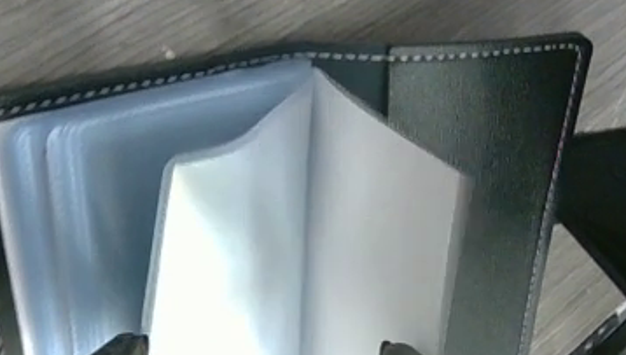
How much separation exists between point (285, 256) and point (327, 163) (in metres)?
0.03

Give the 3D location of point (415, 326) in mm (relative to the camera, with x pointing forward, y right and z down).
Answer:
(160, 22, 32)

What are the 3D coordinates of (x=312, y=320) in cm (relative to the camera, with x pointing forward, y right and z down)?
(19.6, 0.0, 3.8)

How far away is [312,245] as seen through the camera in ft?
0.61

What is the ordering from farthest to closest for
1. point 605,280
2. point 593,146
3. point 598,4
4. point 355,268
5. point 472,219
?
1. point 605,280
2. point 598,4
3. point 593,146
4. point 472,219
5. point 355,268

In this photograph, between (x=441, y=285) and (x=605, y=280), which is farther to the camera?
(x=605, y=280)

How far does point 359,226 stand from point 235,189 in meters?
0.03

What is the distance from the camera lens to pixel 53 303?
154mm

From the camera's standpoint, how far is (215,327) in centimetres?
18.2

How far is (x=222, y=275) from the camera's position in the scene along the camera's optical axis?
0.18 metres

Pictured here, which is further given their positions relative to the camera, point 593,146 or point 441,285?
point 593,146

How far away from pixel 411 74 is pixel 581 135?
0.07m

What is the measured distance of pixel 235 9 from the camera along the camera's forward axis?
16.5 centimetres

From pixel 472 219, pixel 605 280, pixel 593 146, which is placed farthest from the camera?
pixel 605 280

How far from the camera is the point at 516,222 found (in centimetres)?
20.8

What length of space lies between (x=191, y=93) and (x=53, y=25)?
0.03 meters

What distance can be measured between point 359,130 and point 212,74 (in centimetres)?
3.3

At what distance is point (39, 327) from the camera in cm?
15.3

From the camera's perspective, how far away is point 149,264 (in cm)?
16.5

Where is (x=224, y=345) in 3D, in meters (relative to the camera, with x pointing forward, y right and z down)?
(0.186, -0.022, 0.042)

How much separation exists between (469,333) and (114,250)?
0.11 m

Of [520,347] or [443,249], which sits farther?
[520,347]

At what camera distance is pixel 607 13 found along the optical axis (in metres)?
0.26
